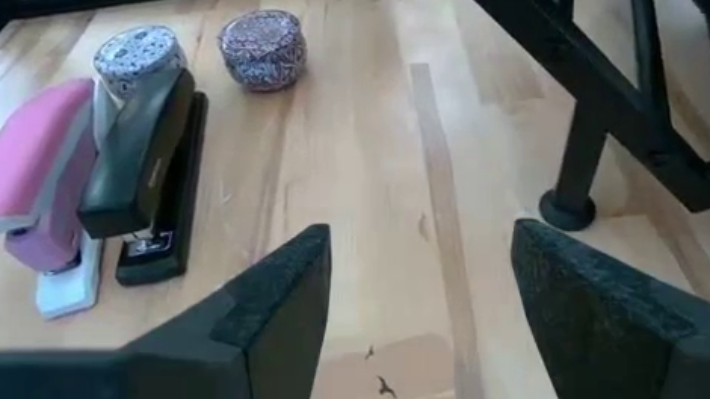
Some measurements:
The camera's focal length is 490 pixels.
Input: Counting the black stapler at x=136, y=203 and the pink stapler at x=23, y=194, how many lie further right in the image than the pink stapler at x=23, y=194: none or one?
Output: One
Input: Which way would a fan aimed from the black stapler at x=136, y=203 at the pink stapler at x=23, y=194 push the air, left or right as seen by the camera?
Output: Left
